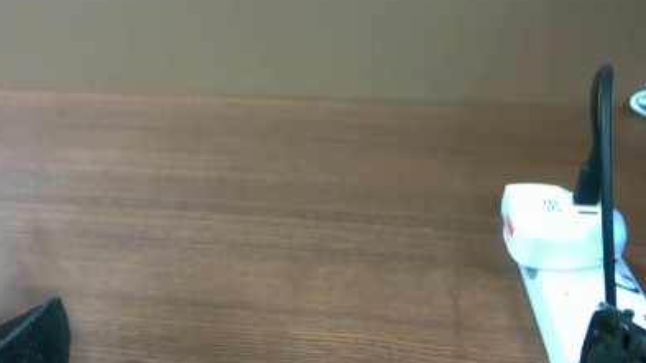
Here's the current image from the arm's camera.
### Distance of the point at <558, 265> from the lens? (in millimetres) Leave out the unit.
334

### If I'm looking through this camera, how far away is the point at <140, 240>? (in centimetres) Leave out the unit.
40.6

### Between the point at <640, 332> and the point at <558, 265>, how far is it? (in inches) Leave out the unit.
10.7

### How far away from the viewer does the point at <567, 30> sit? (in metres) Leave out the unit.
0.572

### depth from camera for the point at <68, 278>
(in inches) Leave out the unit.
14.5

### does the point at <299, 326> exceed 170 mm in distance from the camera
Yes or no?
Yes.

